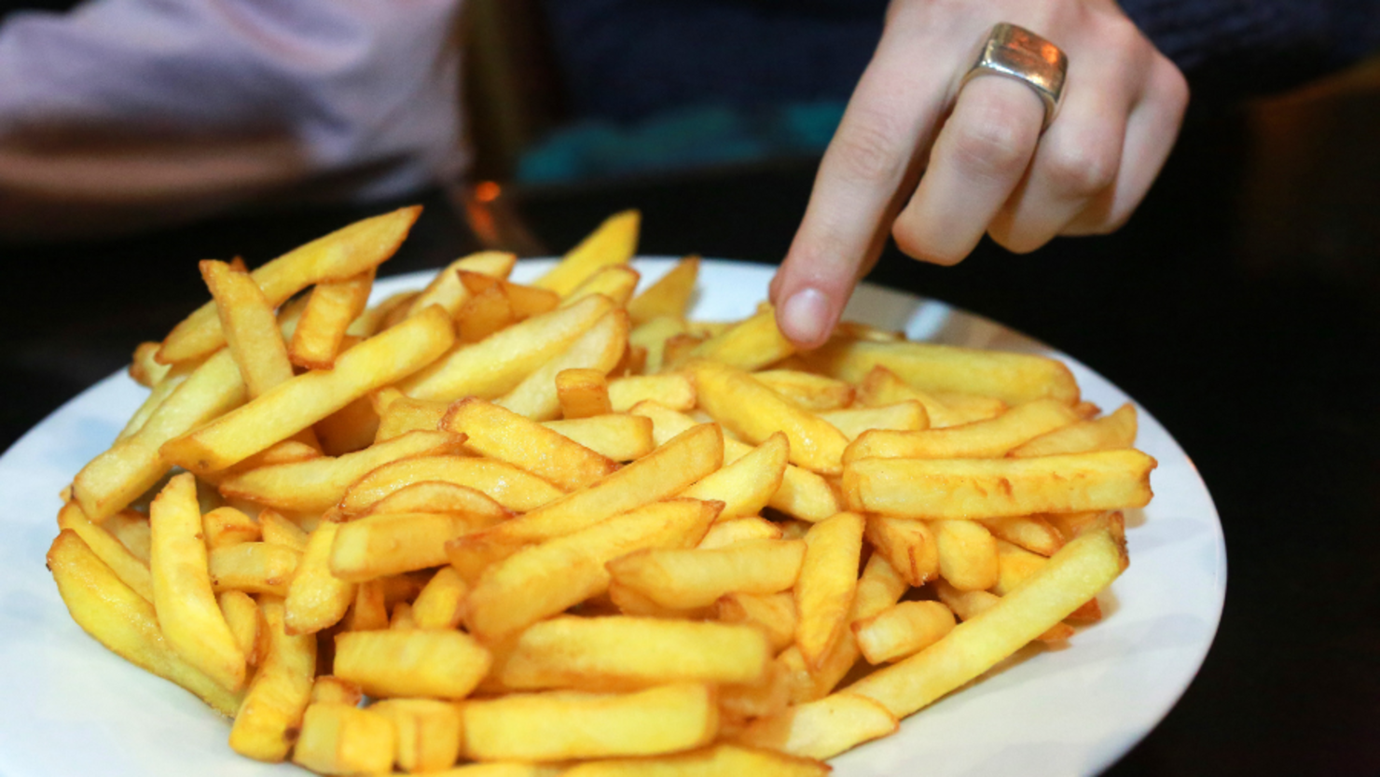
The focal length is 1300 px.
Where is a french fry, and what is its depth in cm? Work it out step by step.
Position in the image: (998, 483)
Endpoints: (844, 489), (1147, 480)
Size in the image = √((1147 − 844)² + (489 − 480)²) = 303 px
True size ≈ 6.6 cm
Depth = focal length × true size ÷ size in the image = 1300 × 6.6 ÷ 303 = 28.3 cm
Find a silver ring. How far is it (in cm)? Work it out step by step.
Position in the image: (1023, 63)
Endpoints: (983, 40), (1063, 87)
Size in the image = √((1063 − 983)² + (87 − 40)²) = 93 px
True size ≈ 2.1 cm
Depth = focal length × true size ÷ size in the image = 1300 × 2.1 ÷ 93 = 29.4 cm
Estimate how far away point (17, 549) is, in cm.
31.5
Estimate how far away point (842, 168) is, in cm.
31.3
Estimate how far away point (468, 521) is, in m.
0.27
